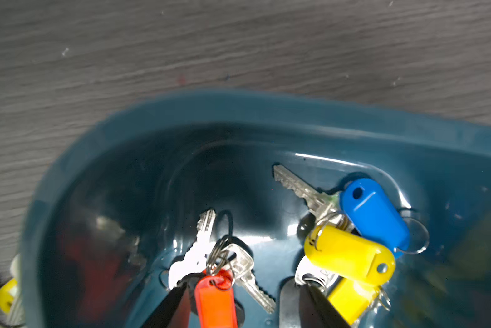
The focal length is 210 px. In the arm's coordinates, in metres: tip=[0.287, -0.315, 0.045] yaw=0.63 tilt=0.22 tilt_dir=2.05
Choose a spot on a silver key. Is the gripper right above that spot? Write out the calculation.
Silver key: at (242, 264)
Going straight down, the gripper lands at: (237, 264)
Offset right in the image ≈ 0.004 m
Offset up in the image ≈ 0.000 m
Image right, in the arm's axes = (cos(yaw), sin(yaw)) = (cos(0.63), sin(0.63)) = (0.808, 0.589)
Image up, in the arm's axes = (-sin(yaw), cos(yaw)) = (-0.589, 0.808)
Move = offset right · image right + offset up · image up = 0.004 · (0.808, 0.589) + 0.000 · (-0.589, 0.808) = (0.003, 0.002) m
New position = tip + move = (0.287, -0.315) + (0.003, 0.002) = (0.290, -0.313) m
Distance to move = √(0.003² + 0.002²) = 0.004 m
Lined up (within 0.02 m)? 0.004 < 0.02, so yes
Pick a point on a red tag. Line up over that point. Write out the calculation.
Red tag: at (215, 301)
Going straight down, the gripper lands at: (237, 264)
Offset right in the image ≈ -0.013 m
Offset up in the image ≈ -0.016 m
Image right, in the arm's axes = (cos(yaw), sin(yaw)) = (cos(0.63), sin(0.63)) = (0.808, 0.589)
Image up, in the arm's axes = (-sin(yaw), cos(yaw)) = (-0.589, 0.808)
Move = offset right · image right + offset up · image up = -0.013 · (0.808, 0.589) + (-0.016) · (-0.589, 0.808) = (-0.001, -0.021) m
New position = tip + move = (0.287, -0.315) + (-0.001, -0.021) = (0.286, -0.336) m
Distance to move = √((-0.001)² + (-0.021)²) = 0.021 m
Already lined up (within 0.02 m)? 0.021 ≥ 0.02, so no
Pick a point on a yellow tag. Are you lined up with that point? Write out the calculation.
Yellow tag: at (340, 252)
Going straight down, the gripper lands at: (237, 264)
Offset right in the image ≈ 0.051 m
Offset up in the image ≈ 0.015 m
Image right, in the arm's axes = (cos(yaw), sin(yaw)) = (cos(0.63), sin(0.63)) = (0.808, 0.589)
Image up, in the arm's axes = (-sin(yaw), cos(yaw)) = (-0.589, 0.808)
Move = offset right · image right + offset up · image up = 0.051 · (0.808, 0.589) + 0.015 · (-0.589, 0.808) = (0.032, 0.042) m
New position = tip + move = (0.287, -0.315) + (0.032, 0.042) = (0.319, -0.273) m
Distance to move = √(0.032² + 0.042²) = 0.053 m
Lined up (within 0.02 m)? 0.053 ≥ 0.02, so no
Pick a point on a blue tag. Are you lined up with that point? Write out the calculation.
Blue tag: at (377, 220)
Going straight down, the gripper lands at: (237, 264)
Offset right in the image ≈ 0.071 m
Offset up in the image ≈ 0.029 m
Image right, in the arm's axes = (cos(yaw), sin(yaw)) = (cos(0.63), sin(0.63)) = (0.808, 0.589)
Image up, in the arm's axes = (-sin(yaw), cos(yaw)) = (-0.589, 0.808)
Move = offset right · image right + offset up · image up = 0.071 · (0.808, 0.589) + 0.029 · (-0.589, 0.808) = (0.040, 0.065) m
New position = tip + move = (0.287, -0.315) + (0.040, 0.065) = (0.327, -0.250) m
Distance to move = √(0.040² + 0.065²) = 0.076 m
Lined up (within 0.02 m)? 0.076 ≥ 0.02, so no
